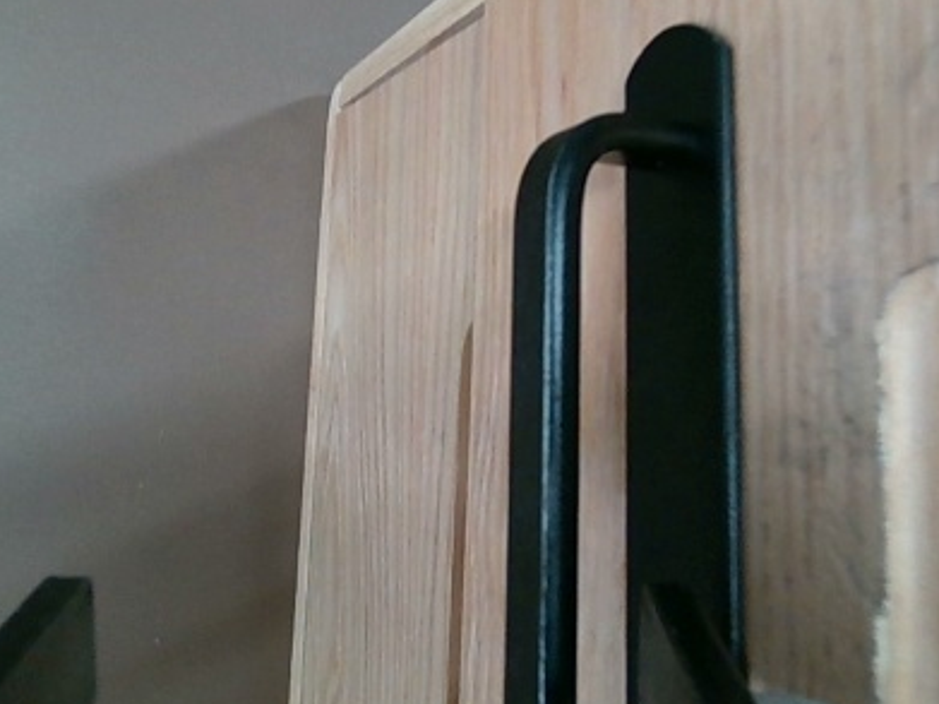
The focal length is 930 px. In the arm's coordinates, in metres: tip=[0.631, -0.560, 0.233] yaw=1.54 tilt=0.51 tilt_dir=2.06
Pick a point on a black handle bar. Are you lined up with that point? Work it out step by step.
Black handle bar: at (541, 481)
Spot straight below the gripper: (144, 427)
Error right in the picture ≈ 0.025 m
Error up in the picture ≈ 0.013 m (as if seen from straight overhead; perspective puts the point's pixel below the landing spot)
Picture right, in the arm's axes = (cos(yaw), sin(yaw)) = (cos(1.54), sin(1.54)) = (0.031, 1.000)
Picture up, in the arm's axes = (-sin(yaw), cos(yaw)) = (-1.000, 0.031)
Move = error right * picture right + error up * picture up = 0.025 * (0.031, 1.000) + 0.013 * (-1.000, 0.031) = (-0.012, 0.025) m
New position = tip + move = (0.631, -0.560) + (-0.012, 0.025) = (0.619, -0.535) m
Length of the move = sqrt((-0.012)^2 + 0.025^2) = 0.028 m
Lined up (within 0.02 m)? 0.028 >= 0.02, so no
